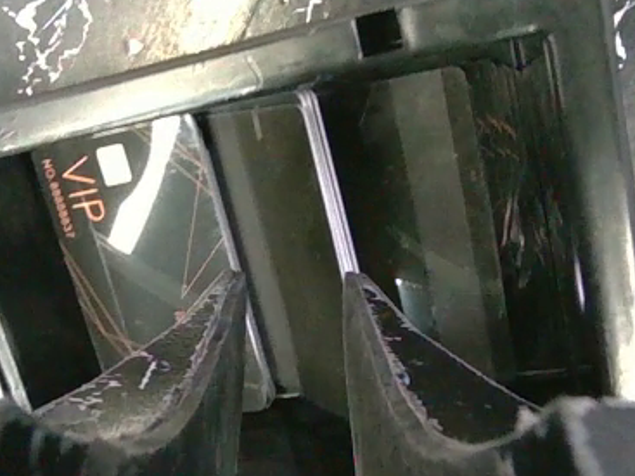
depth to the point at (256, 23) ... 18.9 centimeters
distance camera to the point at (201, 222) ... 20.3 centimeters
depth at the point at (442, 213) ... 18.3 centimeters
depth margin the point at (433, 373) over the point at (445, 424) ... 2.0 centimeters
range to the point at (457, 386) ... 8.5 centimeters
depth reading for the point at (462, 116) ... 17.4 centimeters
